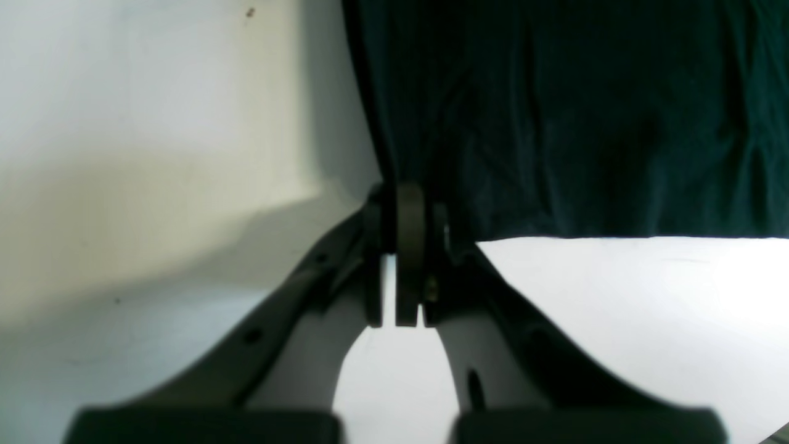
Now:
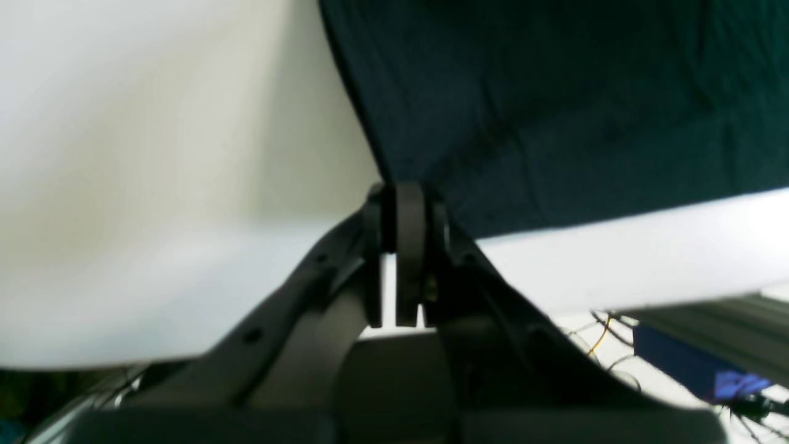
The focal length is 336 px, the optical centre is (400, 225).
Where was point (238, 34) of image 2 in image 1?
[164, 145]
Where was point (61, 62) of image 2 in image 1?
out of view
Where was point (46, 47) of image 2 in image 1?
out of view
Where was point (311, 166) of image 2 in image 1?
hidden
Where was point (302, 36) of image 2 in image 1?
[270, 161]
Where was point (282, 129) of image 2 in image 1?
[223, 297]
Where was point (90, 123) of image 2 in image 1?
out of view
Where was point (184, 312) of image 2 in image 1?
out of view
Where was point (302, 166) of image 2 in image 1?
hidden
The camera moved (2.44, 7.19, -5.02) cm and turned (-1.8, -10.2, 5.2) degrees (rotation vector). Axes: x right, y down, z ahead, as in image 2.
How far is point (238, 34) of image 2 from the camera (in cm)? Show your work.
In image 1: (164, 145)
Lens distortion: small
With the camera's turn undone = (164, 145) rotated by (1.8, 10.2, -5.2) degrees = (237, 160)
Parallax in y = 160 - 34 = 126 px
Pixels from centre = 160 - 225 = -65 px
Depth = (focal length · move down - pixels from centre · move ahead) / parallax = (336 · 7.19 - (-65) · (-5.02)) / 126 = (2415.84 - 326.3) / 126 = 2089.54 / 126 = 16.6 cm
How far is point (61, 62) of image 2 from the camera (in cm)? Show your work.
In image 1: out of view, so can't triangulate
Depth ≈ 16.1 cm
